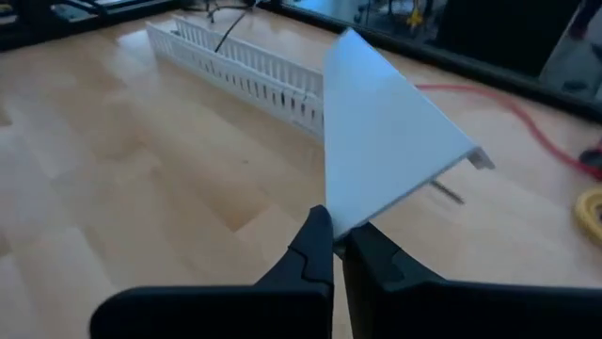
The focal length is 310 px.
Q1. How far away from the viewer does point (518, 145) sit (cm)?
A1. 33.5 centimeters

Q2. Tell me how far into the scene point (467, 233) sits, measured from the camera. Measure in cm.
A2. 25.3 centimeters

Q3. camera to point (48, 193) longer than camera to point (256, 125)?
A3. No

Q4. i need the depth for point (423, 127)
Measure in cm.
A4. 10.0 centimeters

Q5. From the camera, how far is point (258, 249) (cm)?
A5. 24.2 centimeters

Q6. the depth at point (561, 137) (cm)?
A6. 34.4 centimeters

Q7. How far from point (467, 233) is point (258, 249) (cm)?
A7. 17.3 centimeters

